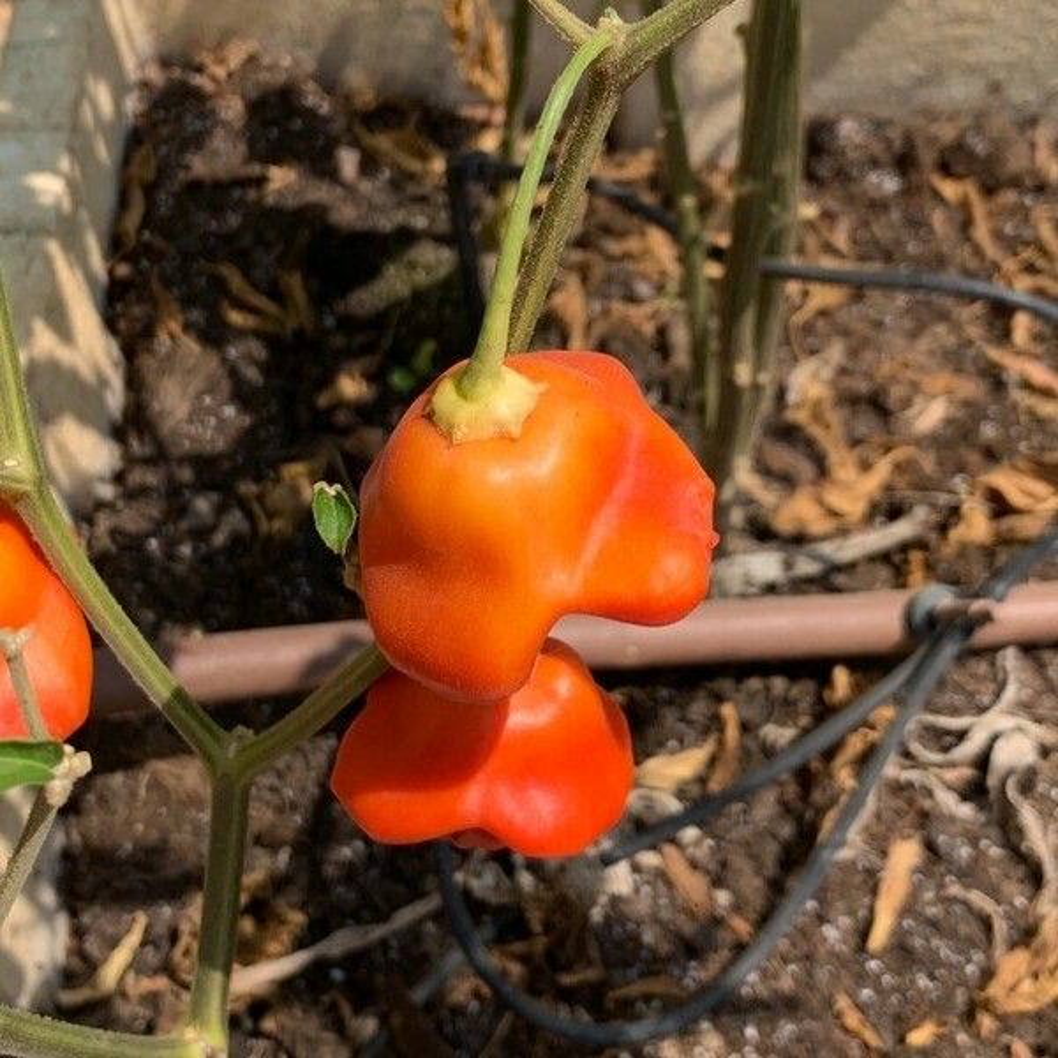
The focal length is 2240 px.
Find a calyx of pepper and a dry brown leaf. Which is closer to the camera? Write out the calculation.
Calyx of pepper: at (484, 404), depth ≈ 29.6 cm
Dry brown leaf: at (893, 889), depth ≈ 53.6 cm
Compare the depths: 29.6 < 53.6
Closer: calyx of pepper
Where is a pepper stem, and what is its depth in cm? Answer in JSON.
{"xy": [494, 337], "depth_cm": 29.4}
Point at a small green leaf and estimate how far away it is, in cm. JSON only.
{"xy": [334, 515], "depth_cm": 31.9}
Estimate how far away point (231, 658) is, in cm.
49.9
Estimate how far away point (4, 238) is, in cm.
56.3
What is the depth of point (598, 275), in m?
0.645
